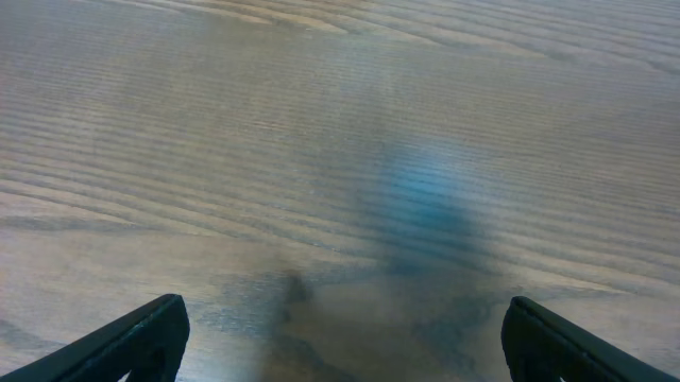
How do the spot at (x=87, y=19) and the spot at (x=30, y=124) compare, which is closer to the camera? spot at (x=30, y=124)
How do the spot at (x=252, y=79) and the spot at (x=508, y=228) compare, which is closer to the camera? spot at (x=508, y=228)
How do the spot at (x=180, y=59) and the spot at (x=434, y=241) compare, which is closer to the camera? spot at (x=434, y=241)
The spot at (x=50, y=296) — depth? [inches] Digits only. 7
What's the as-the-crow-flies distance from the spot at (x=508, y=228) to the spot at (x=87, y=19)? [inches] Digits only. 14
